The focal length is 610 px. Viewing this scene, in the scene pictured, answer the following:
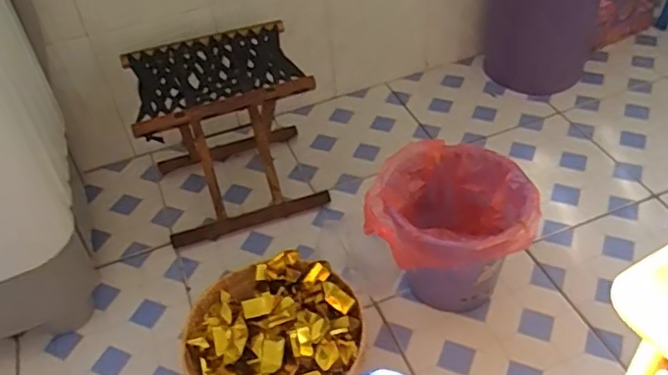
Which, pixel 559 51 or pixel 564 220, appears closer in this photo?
pixel 564 220

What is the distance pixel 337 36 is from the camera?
57.76 inches

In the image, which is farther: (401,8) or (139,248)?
(401,8)

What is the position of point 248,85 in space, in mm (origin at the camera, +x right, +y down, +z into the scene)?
(-160, -189, 1135)

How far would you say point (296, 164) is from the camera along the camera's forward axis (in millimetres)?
1401

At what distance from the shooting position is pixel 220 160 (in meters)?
1.445

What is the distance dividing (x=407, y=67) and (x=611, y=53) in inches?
21.59

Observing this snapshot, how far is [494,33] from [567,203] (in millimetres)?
560

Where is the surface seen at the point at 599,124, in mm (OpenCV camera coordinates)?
(611, -146, 1405)

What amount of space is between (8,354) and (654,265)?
1.054 meters

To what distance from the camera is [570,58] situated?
153.9cm

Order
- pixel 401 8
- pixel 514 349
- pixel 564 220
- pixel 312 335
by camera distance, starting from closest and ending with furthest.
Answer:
1. pixel 312 335
2. pixel 514 349
3. pixel 564 220
4. pixel 401 8

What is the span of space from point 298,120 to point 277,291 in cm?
60.2

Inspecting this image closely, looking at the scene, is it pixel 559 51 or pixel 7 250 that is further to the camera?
pixel 559 51

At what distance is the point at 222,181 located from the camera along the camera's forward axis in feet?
4.478

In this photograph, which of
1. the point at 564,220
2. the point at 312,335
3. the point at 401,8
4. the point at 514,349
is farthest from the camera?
the point at 401,8

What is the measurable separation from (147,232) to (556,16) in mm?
1083

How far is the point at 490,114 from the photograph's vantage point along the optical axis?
1454 mm

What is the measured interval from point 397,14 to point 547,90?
17.65 inches

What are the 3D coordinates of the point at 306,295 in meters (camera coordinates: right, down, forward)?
(-0.044, 0.177, 0.995)

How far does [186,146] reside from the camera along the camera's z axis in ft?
4.583

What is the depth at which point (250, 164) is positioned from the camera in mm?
1431

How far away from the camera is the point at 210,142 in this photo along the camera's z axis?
1.400 m
